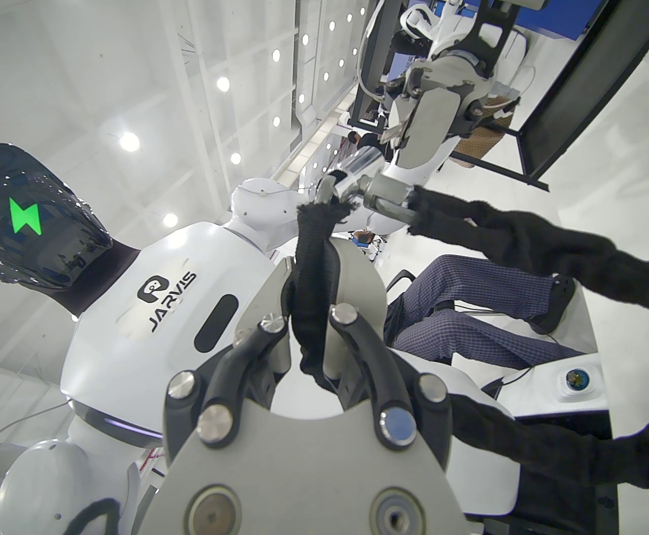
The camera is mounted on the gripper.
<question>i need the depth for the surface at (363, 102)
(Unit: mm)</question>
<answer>869 millimetres</answer>
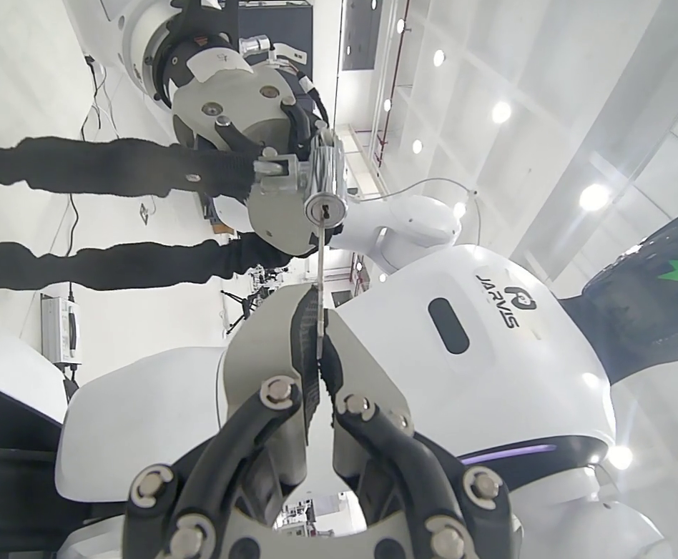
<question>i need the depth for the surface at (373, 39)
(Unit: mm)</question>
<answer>6047 millimetres</answer>
